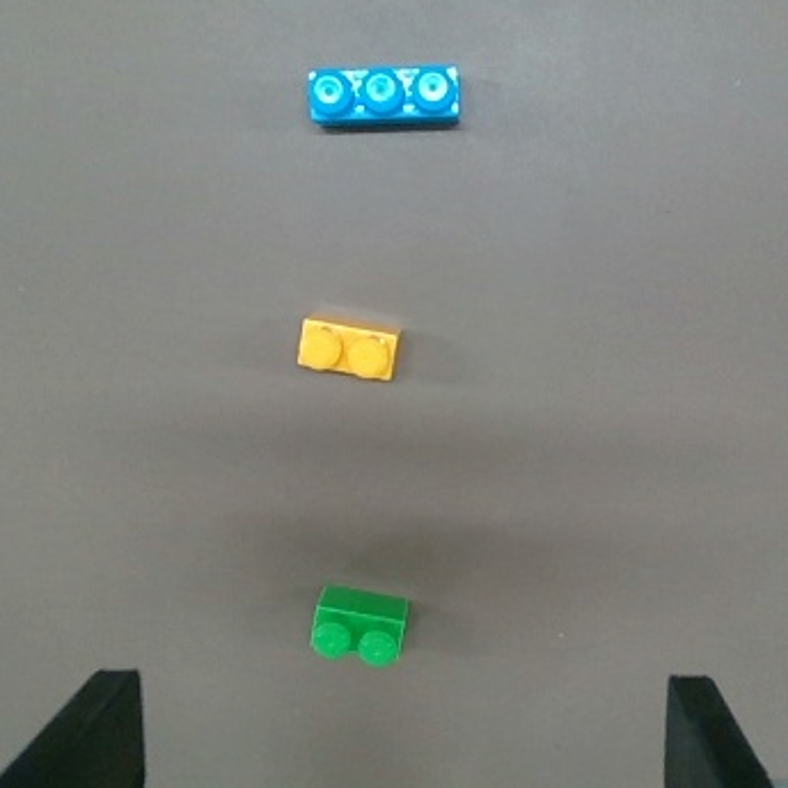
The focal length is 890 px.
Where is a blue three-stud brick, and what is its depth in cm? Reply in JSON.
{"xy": [381, 97], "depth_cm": 54.8}
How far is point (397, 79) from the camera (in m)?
0.55
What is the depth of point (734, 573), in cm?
65.0
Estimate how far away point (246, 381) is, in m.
0.62
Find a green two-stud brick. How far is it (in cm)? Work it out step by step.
Location: (365, 624)
Opposite edges: (315, 618), (405, 636)
Apparent size = √((405 − 315)² + (636 − 618)²) = 92 px
True size ≈ 6.3 cm
Distance from the camera = focal length × true size / apparent size = 890 × 6.3 / 92 = 60.9 cm
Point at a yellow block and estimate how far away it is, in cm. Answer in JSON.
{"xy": [351, 349], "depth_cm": 57.7}
